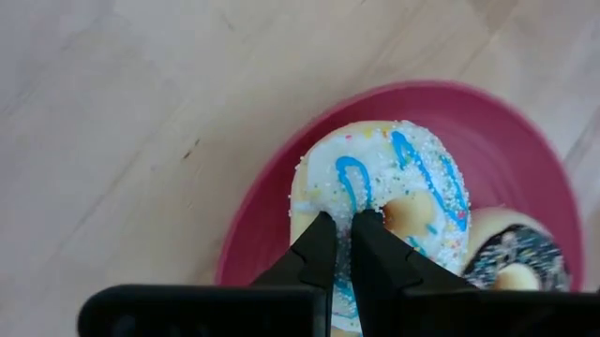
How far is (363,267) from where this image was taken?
0.241 ft

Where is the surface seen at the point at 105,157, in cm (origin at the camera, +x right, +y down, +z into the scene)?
(-8.3, -0.6, 12.6)

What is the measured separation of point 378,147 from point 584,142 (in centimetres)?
19.3

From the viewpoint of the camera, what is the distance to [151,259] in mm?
134

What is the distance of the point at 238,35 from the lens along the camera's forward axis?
0.137 meters

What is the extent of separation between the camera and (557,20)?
0.189m

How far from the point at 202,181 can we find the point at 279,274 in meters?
0.088

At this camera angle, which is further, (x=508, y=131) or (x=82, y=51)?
(x=508, y=131)

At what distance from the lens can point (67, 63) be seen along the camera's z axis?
0.119 metres

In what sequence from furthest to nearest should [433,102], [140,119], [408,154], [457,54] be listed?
[457,54], [433,102], [140,119], [408,154]

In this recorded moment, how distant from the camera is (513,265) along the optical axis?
0.145 m

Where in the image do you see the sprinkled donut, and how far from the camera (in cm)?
(394, 192), 10.2 cm

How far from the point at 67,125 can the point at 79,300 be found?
74mm

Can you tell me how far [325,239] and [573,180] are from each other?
0.214 meters

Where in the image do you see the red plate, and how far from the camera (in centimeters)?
[258, 211], 13.9 centimeters

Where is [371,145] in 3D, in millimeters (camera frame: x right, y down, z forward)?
(23, -9, 102)

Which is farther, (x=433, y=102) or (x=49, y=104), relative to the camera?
(x=433, y=102)

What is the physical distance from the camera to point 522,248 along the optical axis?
14.6cm

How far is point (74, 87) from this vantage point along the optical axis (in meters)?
0.121
